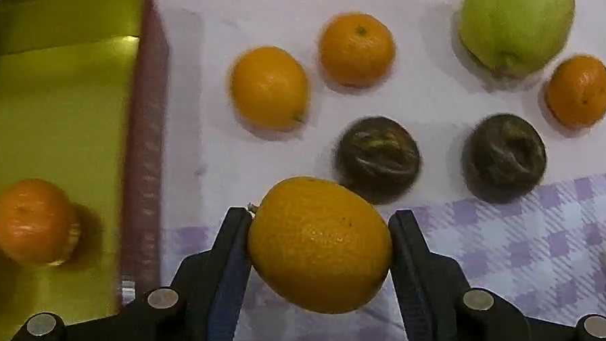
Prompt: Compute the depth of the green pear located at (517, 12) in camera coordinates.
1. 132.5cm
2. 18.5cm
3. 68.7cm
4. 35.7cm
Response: 2.

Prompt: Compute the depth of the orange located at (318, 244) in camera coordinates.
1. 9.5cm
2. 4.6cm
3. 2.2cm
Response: 1.

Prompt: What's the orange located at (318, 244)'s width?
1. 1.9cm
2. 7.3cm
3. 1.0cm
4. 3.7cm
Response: 4.

